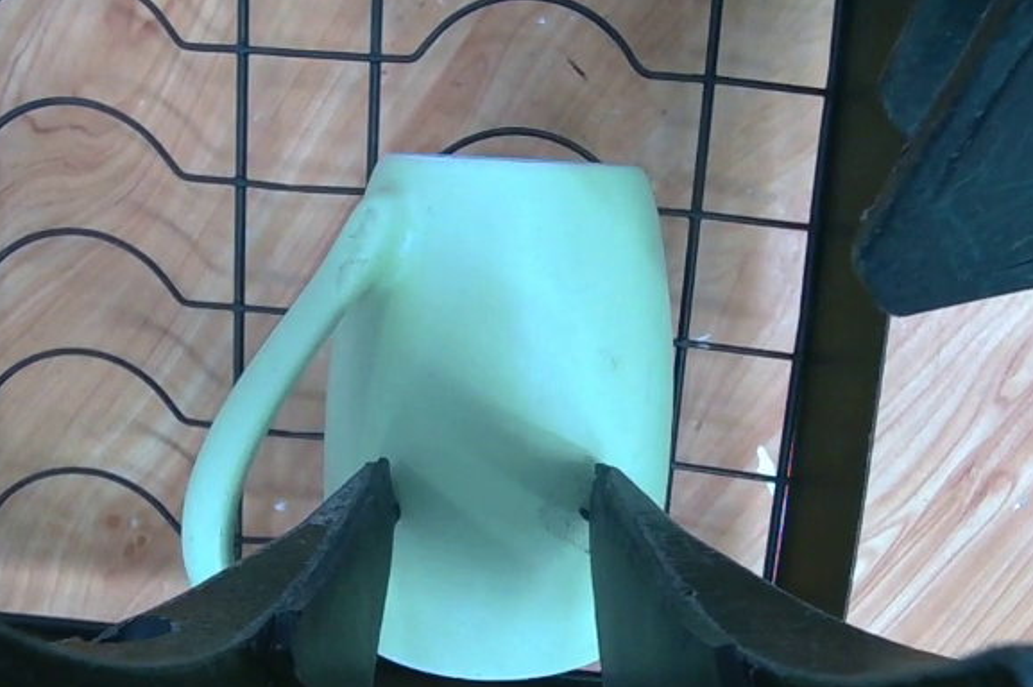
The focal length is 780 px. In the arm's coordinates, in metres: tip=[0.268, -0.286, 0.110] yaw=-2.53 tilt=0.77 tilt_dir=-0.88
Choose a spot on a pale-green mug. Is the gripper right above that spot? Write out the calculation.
Pale-green mug: pixel (487, 290)
Going straight down, the gripper lands at: (491, 479)
Gap right in the image: about -0.001 m
Gap up in the image: about 0.036 m
Image right, in the arm's axes = (cos(yaw), sin(yaw)) = (cos(-2.53), sin(-2.53)) = (-0.819, -0.574)
Image up, in the arm's axes = (-sin(yaw), cos(yaw)) = (0.574, -0.819)
Move = gap right * image right + gap up * image up = -0.001 * (-0.819, -0.574) + 0.036 * (0.574, -0.819) = (0.021, -0.029) m
Goal = tip + move = (0.268, -0.286) + (0.021, -0.029) = (0.289, -0.315) m
Length of the move = sqrt(0.021^2 + (-0.029)^2) = 0.036 m
Lined up (within 0.02 m)? 0.036 >= 0.02, so no
